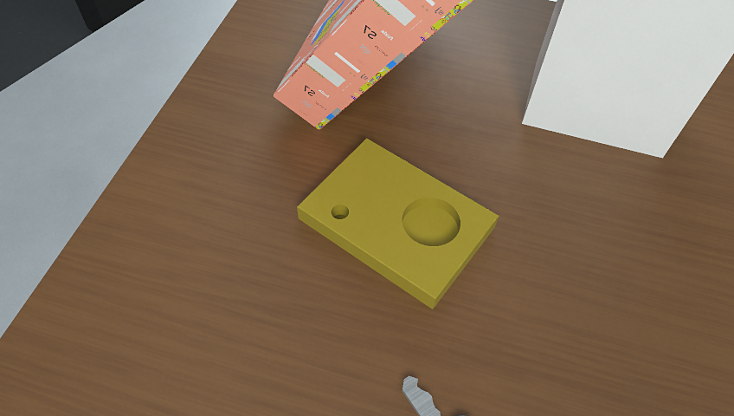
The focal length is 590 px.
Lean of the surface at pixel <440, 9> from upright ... 0°
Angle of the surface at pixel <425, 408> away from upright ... 90°
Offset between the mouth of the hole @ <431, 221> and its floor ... 0.7 cm
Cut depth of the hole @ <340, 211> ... 0.8 cm
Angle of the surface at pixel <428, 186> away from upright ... 90°
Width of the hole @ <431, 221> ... 2.7 cm
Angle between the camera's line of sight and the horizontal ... 55°
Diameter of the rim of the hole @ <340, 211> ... 0.8 cm
